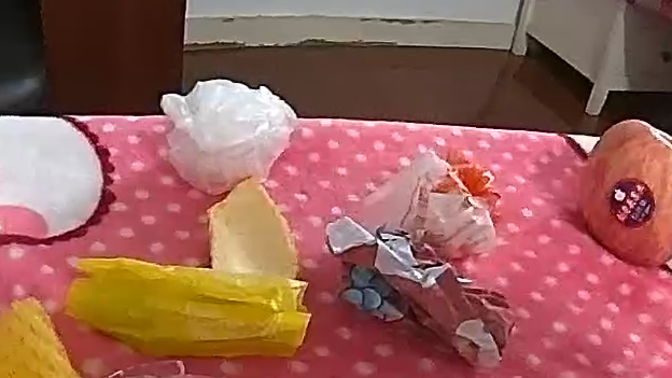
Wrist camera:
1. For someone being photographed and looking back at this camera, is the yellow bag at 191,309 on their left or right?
Right.
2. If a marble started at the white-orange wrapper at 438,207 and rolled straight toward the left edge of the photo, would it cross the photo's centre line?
Yes.
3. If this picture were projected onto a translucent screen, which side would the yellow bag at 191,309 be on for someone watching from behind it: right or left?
Right.
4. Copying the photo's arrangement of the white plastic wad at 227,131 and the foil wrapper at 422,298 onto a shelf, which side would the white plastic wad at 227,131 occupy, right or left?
Left.
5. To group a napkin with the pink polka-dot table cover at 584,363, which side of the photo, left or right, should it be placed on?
Right.
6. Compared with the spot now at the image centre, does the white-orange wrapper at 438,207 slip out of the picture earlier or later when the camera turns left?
Earlier.
